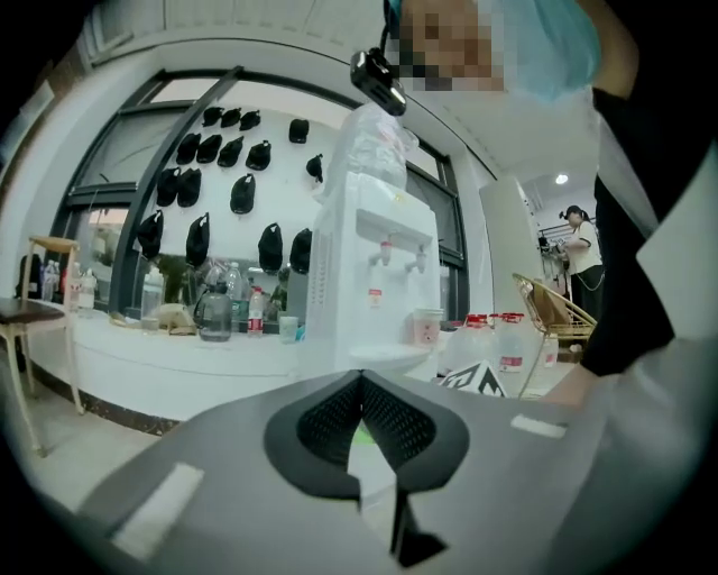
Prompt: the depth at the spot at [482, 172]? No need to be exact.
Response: Maybe 174 cm.

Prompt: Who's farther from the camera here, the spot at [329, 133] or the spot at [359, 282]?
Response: The spot at [329, 133] is deeper.

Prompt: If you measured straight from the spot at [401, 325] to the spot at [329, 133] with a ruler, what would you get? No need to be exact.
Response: Best guess: 152 cm.

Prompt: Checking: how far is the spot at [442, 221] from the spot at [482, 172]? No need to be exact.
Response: Roughly 131 cm in a straight line.

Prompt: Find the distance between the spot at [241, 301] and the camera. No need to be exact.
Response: I'd say 66 cm.

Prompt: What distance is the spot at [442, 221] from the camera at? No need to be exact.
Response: It's about 150 cm away.

